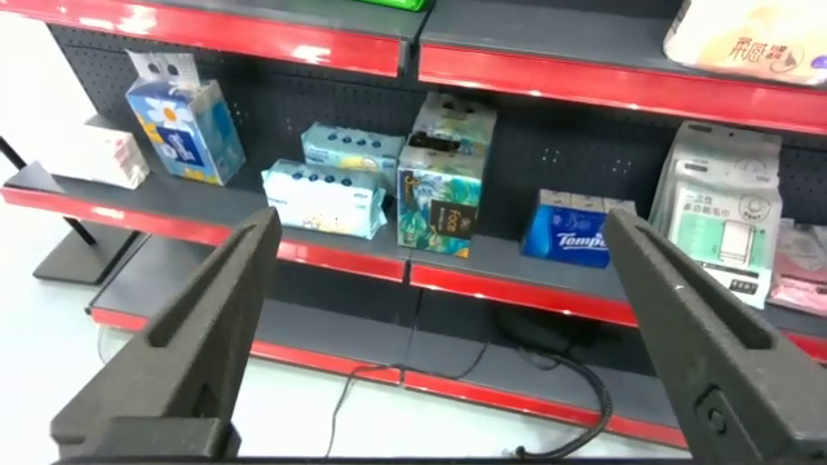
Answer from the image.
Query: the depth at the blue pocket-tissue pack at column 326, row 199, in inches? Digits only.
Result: 28.6
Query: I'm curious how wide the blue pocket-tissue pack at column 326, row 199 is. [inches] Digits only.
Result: 4.5
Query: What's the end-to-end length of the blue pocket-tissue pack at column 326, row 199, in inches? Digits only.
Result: 7.9
